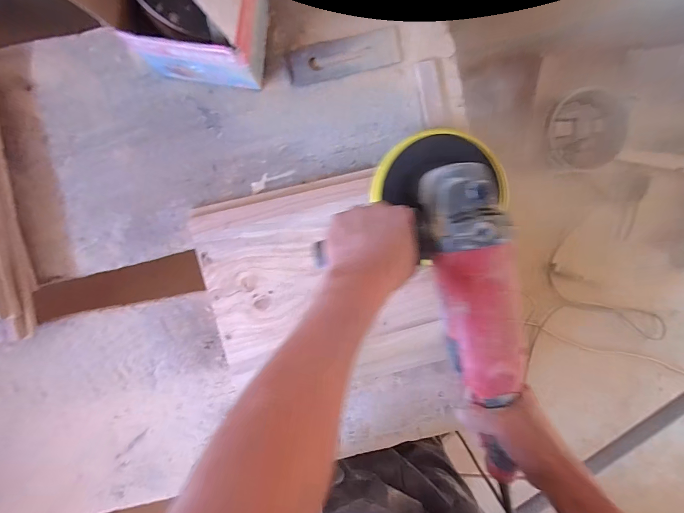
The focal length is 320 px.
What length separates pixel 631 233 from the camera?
1196 mm

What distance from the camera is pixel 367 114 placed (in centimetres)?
43.9

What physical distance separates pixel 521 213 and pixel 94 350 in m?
1.261

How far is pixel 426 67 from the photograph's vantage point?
0.430 meters

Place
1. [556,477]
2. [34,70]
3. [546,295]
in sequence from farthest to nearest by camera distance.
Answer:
1. [546,295]
2. [34,70]
3. [556,477]

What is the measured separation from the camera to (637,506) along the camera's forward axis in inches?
51.64

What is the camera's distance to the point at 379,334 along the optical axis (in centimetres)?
46.3

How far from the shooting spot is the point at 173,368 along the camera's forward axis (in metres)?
0.472

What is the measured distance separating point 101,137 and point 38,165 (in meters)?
0.097

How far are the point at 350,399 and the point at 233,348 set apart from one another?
0.633 feet

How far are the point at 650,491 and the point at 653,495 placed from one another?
0.076ft

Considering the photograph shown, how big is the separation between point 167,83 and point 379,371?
1.629ft

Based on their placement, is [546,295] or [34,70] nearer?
[34,70]

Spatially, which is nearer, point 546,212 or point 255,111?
point 255,111

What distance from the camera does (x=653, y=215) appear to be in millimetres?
1180

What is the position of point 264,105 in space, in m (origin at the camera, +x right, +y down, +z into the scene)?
(-0.103, -0.200, 0.426)

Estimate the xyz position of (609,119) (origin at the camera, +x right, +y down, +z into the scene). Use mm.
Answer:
(889, -454, 1066)

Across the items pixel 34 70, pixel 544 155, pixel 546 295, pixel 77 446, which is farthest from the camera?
pixel 546 295

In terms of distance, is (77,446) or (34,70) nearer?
(34,70)

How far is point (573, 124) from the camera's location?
1.074m

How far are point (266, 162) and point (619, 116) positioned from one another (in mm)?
1228

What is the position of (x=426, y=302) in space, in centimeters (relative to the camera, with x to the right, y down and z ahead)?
(12.2, 6.7, 46.4)

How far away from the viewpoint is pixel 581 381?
4.260 feet
